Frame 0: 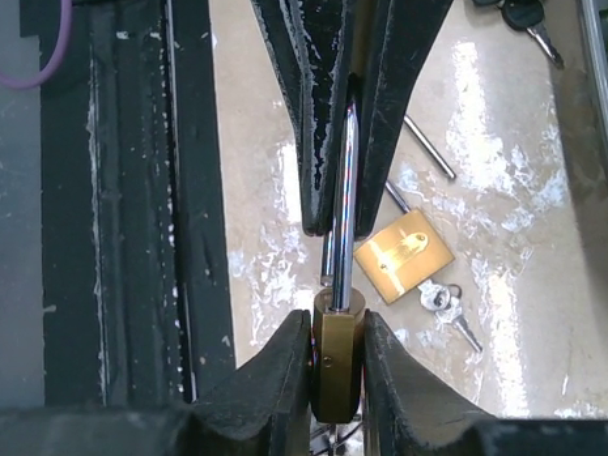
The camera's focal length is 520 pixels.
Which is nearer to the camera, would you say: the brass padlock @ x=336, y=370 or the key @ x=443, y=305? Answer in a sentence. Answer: In the depth comparison of the brass padlock @ x=336, y=370 and the key @ x=443, y=305, the closer one is the brass padlock.
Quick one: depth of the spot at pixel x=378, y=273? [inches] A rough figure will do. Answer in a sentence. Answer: The spot at pixel x=378, y=273 appears at a camera distance of 14 inches.
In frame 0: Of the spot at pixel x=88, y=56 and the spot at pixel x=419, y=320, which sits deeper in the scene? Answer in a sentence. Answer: When the spot at pixel x=88, y=56 and the spot at pixel x=419, y=320 are compared by camera distance, the farther is the spot at pixel x=88, y=56.
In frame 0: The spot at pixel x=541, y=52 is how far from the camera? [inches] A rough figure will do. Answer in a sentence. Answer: The spot at pixel x=541, y=52 is at a depth of 14 inches.
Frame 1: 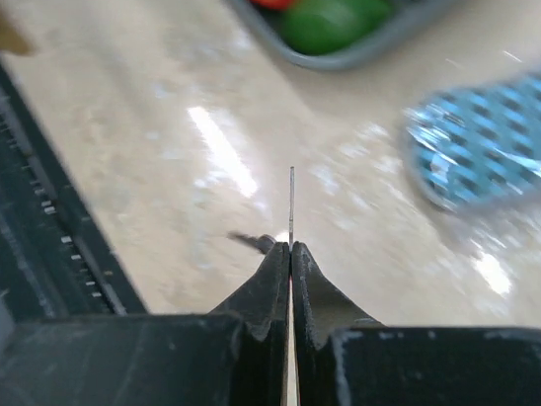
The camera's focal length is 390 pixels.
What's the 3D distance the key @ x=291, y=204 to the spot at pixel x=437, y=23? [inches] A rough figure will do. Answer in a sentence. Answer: Measured in 3D, the distance from the key @ x=291, y=204 to the spot at pixel x=437, y=23 is 8 inches.
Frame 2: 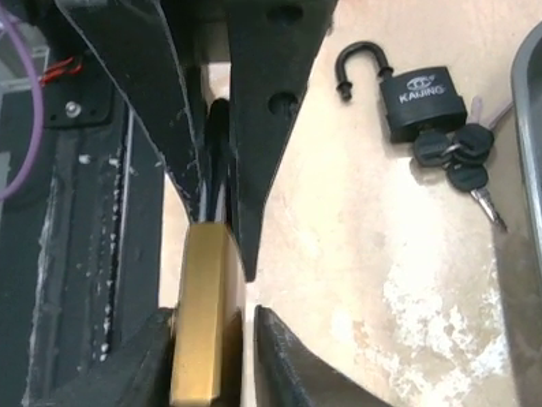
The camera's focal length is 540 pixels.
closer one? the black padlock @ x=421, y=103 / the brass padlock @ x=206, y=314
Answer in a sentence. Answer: Comparing the black padlock @ x=421, y=103 and the brass padlock @ x=206, y=314, the smaller distance from the camera belongs to the brass padlock.
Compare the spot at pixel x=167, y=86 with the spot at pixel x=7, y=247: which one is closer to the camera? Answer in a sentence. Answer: Between the spot at pixel x=167, y=86 and the spot at pixel x=7, y=247, the one that comes first in depth is the spot at pixel x=167, y=86.
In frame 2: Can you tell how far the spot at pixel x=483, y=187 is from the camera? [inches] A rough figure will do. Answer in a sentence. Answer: The distance between the lens and the spot at pixel x=483, y=187 is 16 inches.
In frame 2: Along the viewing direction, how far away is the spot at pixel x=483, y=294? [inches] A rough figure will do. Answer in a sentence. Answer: Seen from the camera, the spot at pixel x=483, y=294 lies at a depth of 15 inches.
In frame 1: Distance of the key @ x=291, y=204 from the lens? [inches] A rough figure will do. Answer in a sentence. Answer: The camera sees the key @ x=291, y=204 at a depth of 14 inches.
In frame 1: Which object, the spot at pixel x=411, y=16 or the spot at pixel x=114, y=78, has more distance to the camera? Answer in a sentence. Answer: Of the two, the spot at pixel x=411, y=16 and the spot at pixel x=114, y=78, the farther is the spot at pixel x=114, y=78.
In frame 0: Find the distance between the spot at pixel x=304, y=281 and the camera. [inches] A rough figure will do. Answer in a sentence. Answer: Looking through the camera, the spot at pixel x=304, y=281 is about 15 inches away.
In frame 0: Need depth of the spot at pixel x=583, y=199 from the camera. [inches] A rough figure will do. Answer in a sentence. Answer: The distance between the lens and the spot at pixel x=583, y=199 is 13 inches.
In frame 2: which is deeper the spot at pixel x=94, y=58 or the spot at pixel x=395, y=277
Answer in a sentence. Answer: Between the spot at pixel x=395, y=277 and the spot at pixel x=94, y=58, the one that lies farther from the camera is the spot at pixel x=94, y=58.
